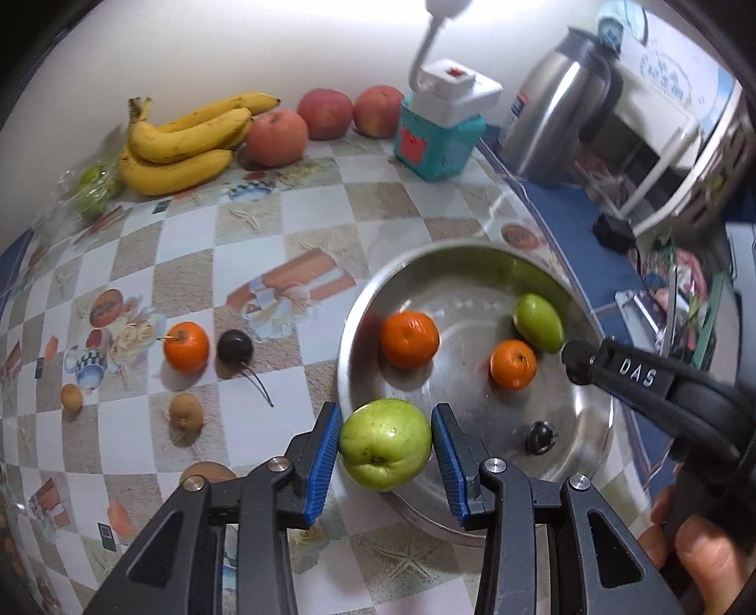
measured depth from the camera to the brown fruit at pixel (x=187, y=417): 5.9 in
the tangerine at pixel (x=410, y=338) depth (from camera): 7.1 in
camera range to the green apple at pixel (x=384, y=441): 3.7 in
